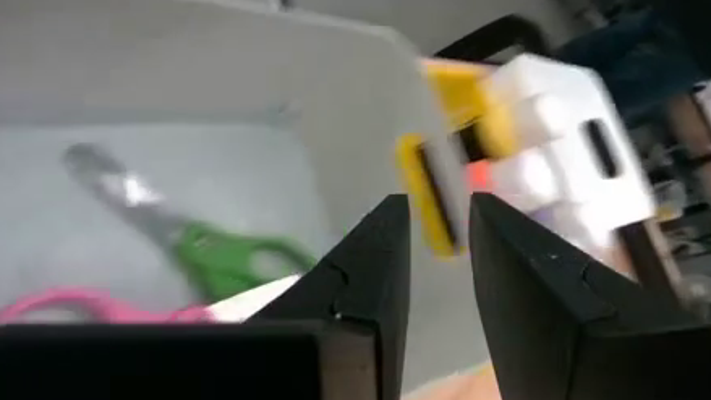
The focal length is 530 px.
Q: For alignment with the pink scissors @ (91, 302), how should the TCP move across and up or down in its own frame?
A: Shift 109 millimetres left and 54 millimetres down.
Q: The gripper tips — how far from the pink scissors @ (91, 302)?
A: My estimate: 128 millimetres.
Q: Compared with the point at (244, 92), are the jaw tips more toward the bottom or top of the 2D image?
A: The jaw tips are nearer the bottom of the 2D image than the point at (244, 92).
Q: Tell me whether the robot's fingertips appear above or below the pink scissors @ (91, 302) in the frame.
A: In the frame, the robot's fingertips are above the pink scissors @ (91, 302).
